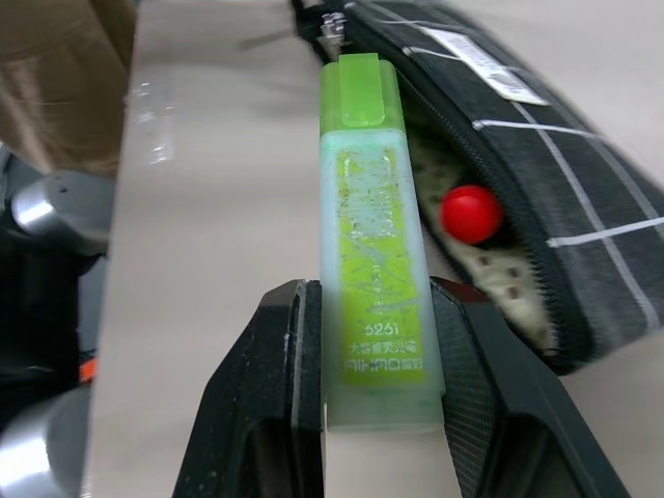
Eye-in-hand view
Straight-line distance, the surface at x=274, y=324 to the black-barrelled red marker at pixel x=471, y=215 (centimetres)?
10.2 centimeters.
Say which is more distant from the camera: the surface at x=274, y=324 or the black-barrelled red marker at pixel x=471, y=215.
The black-barrelled red marker at pixel x=471, y=215.
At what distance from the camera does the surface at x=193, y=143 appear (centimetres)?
25.3 centimeters.
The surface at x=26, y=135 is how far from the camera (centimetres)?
64.6 centimeters.
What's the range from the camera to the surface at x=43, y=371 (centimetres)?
28.7 centimeters.
